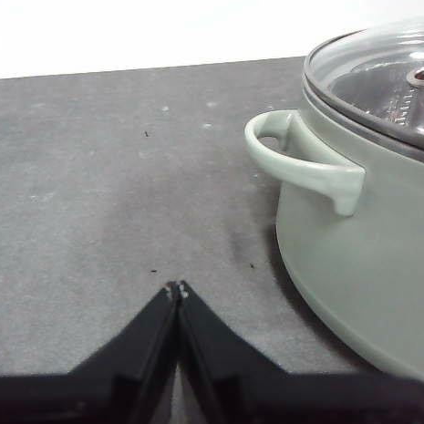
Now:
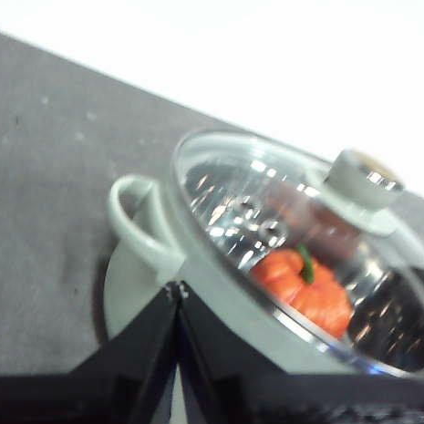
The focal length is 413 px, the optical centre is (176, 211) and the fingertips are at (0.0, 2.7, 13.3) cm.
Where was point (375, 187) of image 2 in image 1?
out of view
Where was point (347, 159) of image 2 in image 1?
out of view
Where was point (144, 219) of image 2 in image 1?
[296, 152]
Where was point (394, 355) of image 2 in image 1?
out of view
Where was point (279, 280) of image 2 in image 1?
out of view
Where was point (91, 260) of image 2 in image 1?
[258, 232]
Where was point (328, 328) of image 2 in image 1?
out of view
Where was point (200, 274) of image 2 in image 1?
[396, 179]
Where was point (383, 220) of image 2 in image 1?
out of view
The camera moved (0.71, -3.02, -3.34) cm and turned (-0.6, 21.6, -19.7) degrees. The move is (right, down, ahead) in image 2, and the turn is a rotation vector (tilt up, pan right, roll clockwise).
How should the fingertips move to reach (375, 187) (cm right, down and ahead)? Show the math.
Match in image 1: out of view, so can't triangulate
Estimated depth ≈ 25.8 cm
Right of the camera = (x − centre x) × depth / focal length = (375 − 176) × 25.8 / 413 = 12.4 cm
Down from the camera = (y − centre y) × depth / focal length = (187 − 211) × 25.8 / 413 = -1.5 cm
From the fingertips = (right, down, depth) − fingertips = (12.4, -1.5, 25.8) − (0.0, 2.7, 13.3) = (12.4, -4.2, 12.5) cm
Between the fingers? no
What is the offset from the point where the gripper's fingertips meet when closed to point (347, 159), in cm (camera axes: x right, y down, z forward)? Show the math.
Match in image 1: out of view, so can't triangulate
Estimated depth ≈ 26.8 cm
Right of the camera = (x − centre x) × depth / focal length = (347 − 176) × 26.8 / 413 = 11.1 cm
Down from the camera = (y − centre y) × depth / focal length = (159 − 211) × 26.8 / 413 = -3.4 cm
From the fingertips = (right, down, depth) − fingertips = (11.1, -3.4, 26.8) − (0.0, 2.7, 13.3) = (11.1, -6.1, 13.5) cm
Between the fingers? no
